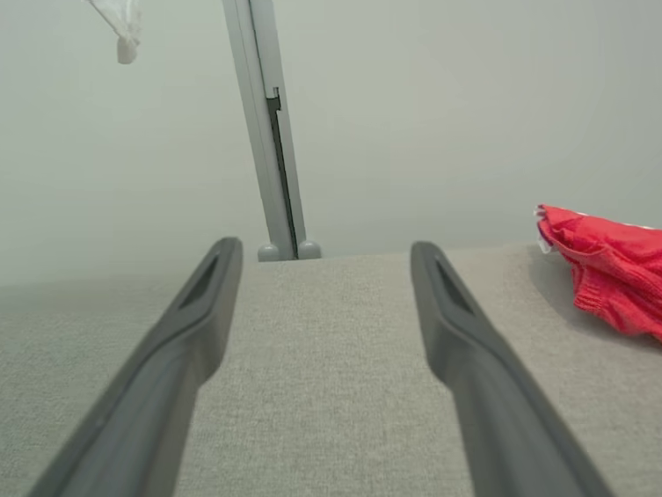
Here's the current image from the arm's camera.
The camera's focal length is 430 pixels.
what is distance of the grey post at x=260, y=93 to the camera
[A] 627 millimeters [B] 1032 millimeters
A
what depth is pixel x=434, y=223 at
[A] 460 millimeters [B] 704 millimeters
B
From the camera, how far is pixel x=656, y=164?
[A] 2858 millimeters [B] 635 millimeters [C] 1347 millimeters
B
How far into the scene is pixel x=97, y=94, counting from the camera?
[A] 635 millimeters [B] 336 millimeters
A
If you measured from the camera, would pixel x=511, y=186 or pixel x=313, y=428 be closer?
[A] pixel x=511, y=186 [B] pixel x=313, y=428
B
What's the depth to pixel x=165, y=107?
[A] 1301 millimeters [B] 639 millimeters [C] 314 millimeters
B
